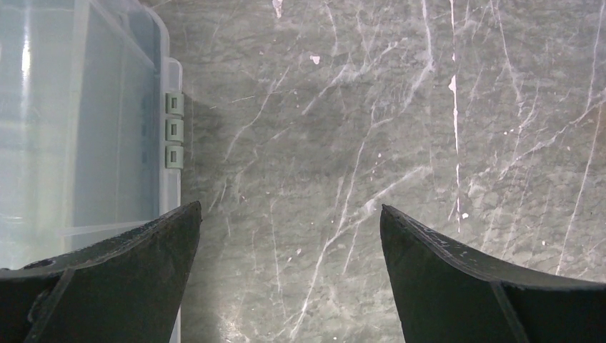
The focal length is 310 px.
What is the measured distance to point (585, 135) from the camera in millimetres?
408

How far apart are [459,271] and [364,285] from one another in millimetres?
290

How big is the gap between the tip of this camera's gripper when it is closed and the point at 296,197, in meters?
0.194

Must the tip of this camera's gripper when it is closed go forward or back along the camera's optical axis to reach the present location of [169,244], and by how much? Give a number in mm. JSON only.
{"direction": "back", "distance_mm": 34}

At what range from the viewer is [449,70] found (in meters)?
0.389

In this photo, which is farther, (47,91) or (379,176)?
(379,176)

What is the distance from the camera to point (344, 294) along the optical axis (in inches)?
13.36

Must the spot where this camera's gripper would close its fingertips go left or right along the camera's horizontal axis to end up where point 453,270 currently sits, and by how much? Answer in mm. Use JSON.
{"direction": "right", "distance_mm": 44}

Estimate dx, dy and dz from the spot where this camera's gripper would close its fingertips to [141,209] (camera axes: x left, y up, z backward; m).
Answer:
(0.098, -0.005, -0.048)

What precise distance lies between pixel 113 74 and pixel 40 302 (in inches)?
5.82

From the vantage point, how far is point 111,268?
8.0cm

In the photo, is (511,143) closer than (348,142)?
No

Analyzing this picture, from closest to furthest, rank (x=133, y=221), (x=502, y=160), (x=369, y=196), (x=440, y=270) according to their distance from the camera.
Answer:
1. (x=440, y=270)
2. (x=133, y=221)
3. (x=369, y=196)
4. (x=502, y=160)

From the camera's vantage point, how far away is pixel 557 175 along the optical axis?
39.5cm

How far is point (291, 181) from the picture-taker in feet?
1.131

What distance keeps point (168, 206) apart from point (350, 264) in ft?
0.689

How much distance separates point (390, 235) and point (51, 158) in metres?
0.147

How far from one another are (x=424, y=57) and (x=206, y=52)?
26.5 centimetres

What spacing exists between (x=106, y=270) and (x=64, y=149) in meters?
0.085

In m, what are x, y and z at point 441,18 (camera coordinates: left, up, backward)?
(-0.180, 0.201, -0.395)

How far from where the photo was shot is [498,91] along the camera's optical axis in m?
0.396

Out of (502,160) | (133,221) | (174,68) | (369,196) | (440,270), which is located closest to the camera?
(440,270)

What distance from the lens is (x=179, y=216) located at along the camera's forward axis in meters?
0.124

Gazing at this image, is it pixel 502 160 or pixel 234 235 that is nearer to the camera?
pixel 234 235

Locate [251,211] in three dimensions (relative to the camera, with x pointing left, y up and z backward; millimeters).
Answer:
(55, -41, -335)

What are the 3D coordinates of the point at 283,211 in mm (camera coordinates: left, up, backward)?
(21, -41, -340)

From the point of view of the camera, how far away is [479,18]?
1.324 feet
